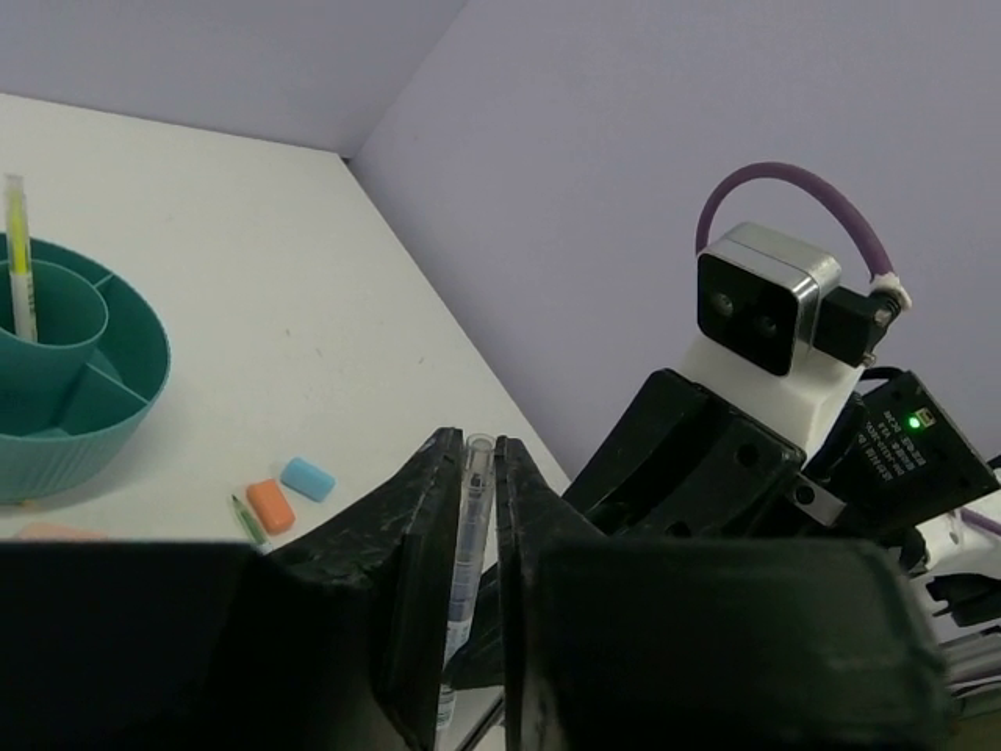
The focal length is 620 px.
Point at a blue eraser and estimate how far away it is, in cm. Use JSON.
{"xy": [307, 477], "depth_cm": 51.2}
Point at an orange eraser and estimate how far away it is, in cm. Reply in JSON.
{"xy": [269, 504], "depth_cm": 47.4}
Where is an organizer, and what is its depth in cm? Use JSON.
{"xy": [78, 376], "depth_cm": 35.9}
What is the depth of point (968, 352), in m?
0.62
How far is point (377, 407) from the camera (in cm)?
64.9
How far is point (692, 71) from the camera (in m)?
0.70
